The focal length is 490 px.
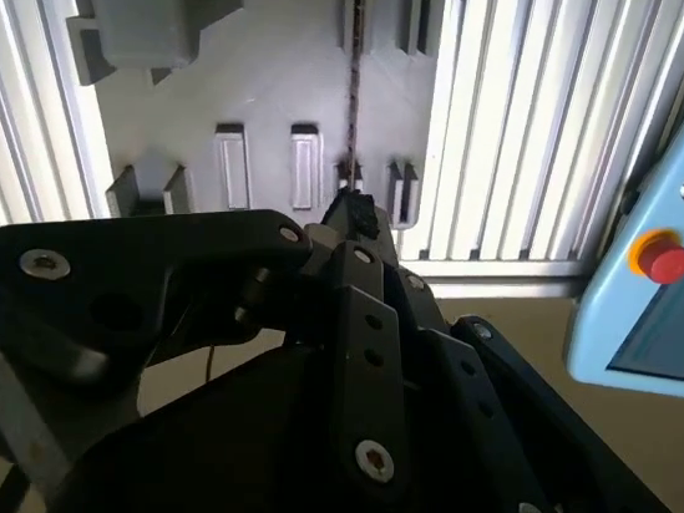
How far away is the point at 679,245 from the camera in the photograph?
0.32 meters

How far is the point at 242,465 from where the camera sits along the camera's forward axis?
63 millimetres

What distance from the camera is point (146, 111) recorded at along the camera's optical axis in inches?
11.90

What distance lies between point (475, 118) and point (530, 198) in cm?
7.7

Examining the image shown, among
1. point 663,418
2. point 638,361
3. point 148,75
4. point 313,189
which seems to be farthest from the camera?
point 663,418

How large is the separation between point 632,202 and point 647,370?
0.508ft

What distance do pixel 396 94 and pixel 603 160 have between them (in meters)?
0.16

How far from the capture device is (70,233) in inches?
3.08

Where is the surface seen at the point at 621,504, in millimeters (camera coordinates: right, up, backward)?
(45, -40, -79)

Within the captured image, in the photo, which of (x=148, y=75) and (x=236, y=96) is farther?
(x=236, y=96)

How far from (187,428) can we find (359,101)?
0.891ft

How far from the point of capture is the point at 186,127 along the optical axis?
0.31 m

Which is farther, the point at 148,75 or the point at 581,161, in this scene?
the point at 581,161

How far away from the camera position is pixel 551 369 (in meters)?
0.45

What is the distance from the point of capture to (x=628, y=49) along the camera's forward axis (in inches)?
12.03

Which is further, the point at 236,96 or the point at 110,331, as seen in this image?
the point at 236,96

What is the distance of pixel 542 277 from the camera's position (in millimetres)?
403

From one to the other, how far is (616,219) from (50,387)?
1.302 feet

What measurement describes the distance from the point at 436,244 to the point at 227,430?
0.32 metres

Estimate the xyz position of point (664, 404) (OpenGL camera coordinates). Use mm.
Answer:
(322, -147, -491)

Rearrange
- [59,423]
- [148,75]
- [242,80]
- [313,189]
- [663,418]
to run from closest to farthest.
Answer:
[59,423] → [148,75] → [242,80] → [313,189] → [663,418]

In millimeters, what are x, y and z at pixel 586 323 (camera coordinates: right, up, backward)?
(184, -50, -370)

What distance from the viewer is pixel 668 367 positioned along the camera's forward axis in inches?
16.02
